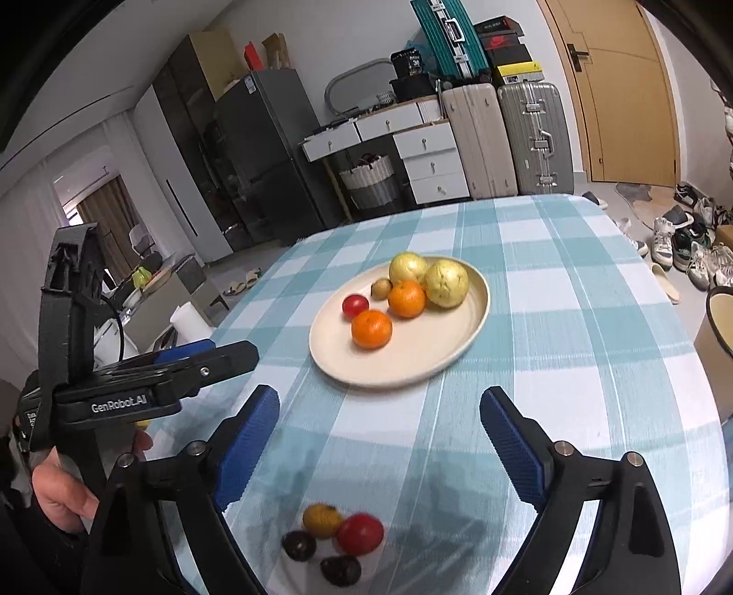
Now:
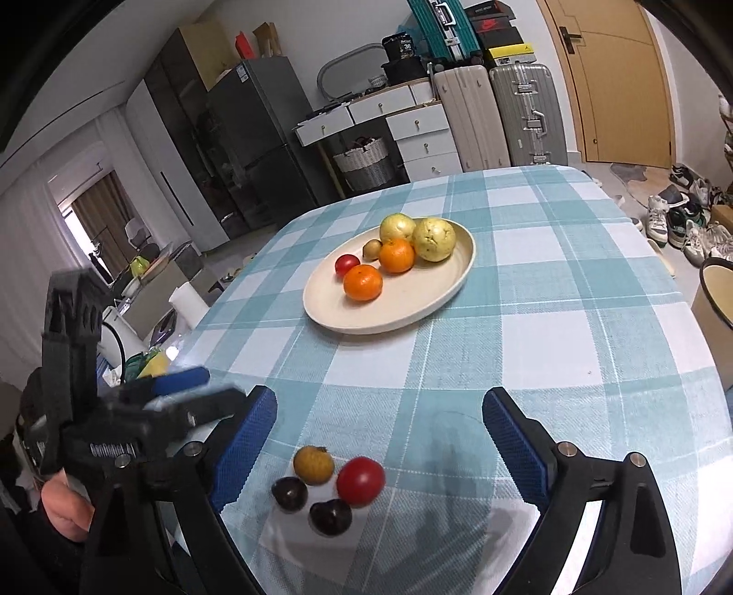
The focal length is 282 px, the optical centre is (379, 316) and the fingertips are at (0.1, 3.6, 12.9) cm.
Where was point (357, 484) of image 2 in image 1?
[359, 536]
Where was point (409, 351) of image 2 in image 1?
[419, 408]
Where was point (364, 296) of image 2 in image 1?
[372, 343]
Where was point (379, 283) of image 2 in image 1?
[388, 330]
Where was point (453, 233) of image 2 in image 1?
[466, 278]
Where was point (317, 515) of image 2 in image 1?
[327, 569]
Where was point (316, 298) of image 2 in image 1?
[323, 342]
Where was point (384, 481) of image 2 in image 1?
[384, 535]
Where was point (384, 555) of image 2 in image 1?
out of view
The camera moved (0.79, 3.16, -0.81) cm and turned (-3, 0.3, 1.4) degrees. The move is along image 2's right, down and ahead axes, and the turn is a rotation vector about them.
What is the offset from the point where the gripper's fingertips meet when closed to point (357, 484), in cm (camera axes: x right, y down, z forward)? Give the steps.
In image 1: (359, 536)
Lens distortion: too large to triangulate
Estimated depth: about 13.7 cm
Right of the camera: about -1.3 cm
Down from the camera: about 9.3 cm
Offset = (right, down, depth) - fingertips = (-1.3, 9.3, 13.7) - (0.1, 3.6, 12.9) = (-1.4, 5.7, 0.8) cm
Between the fingers? no
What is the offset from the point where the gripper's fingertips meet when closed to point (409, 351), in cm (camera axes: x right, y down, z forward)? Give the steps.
In image 1: (419, 408)
Lens distortion: too large to triangulate
Estimated depth: about 22.4 cm
Right of the camera = (x - centre x) * depth / focal length = (409 - 379) * 22.4 / 282 = 2.4 cm
Down from the camera = (y - centre y) * depth / focal length = (351 - 316) * 22.4 / 282 = 2.8 cm
Offset = (right, down, depth) - fingertips = (2.4, 2.8, 22.4) - (0.1, 3.6, 12.9) = (2.3, -0.8, 9.5) cm
Between the fingers? no
